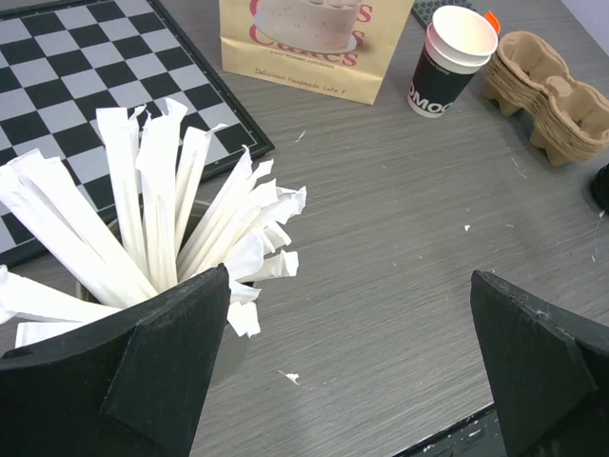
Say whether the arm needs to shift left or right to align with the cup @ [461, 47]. Right, no doubt.
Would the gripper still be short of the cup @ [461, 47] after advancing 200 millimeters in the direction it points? yes
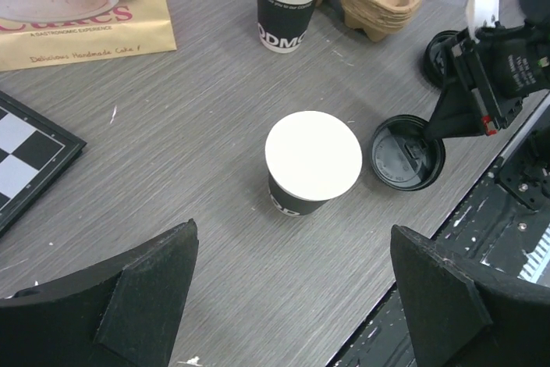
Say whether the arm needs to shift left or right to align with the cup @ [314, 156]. Right, no doubt.
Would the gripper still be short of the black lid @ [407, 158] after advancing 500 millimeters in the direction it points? no
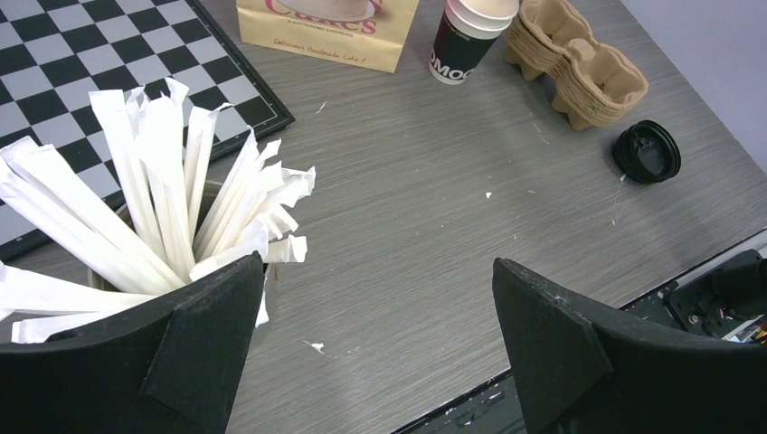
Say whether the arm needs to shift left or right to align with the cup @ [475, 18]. Right, no doubt.
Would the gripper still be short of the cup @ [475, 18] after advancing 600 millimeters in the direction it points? no
